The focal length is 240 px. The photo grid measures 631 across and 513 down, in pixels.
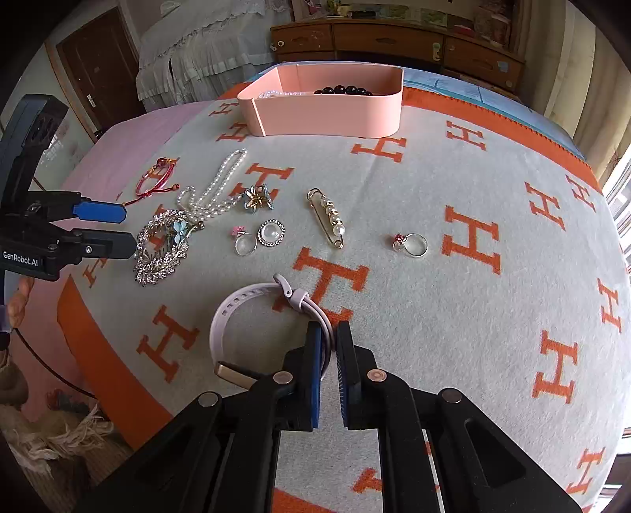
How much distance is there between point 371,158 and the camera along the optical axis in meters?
0.193

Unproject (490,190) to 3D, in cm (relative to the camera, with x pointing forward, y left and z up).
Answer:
(16.6, -14.2, 7.1)

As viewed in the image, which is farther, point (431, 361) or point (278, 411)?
point (431, 361)

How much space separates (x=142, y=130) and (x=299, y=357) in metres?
1.201

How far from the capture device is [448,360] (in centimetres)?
11.5

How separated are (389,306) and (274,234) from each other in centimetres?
9.1

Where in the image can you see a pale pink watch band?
(243, 297)

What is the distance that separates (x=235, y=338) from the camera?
13.5 centimetres

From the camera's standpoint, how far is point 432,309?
0.425ft

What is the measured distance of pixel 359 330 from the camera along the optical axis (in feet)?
0.426

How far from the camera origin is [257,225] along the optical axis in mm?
172

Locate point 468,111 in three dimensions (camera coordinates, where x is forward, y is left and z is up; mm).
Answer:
(233, -194, 219)

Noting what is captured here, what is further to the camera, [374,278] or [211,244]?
[211,244]

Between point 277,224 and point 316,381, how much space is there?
11.8 cm

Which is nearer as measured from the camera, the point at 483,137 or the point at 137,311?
the point at 137,311

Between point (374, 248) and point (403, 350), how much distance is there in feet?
0.217

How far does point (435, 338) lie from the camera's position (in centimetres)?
12.2

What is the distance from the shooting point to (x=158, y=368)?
130mm
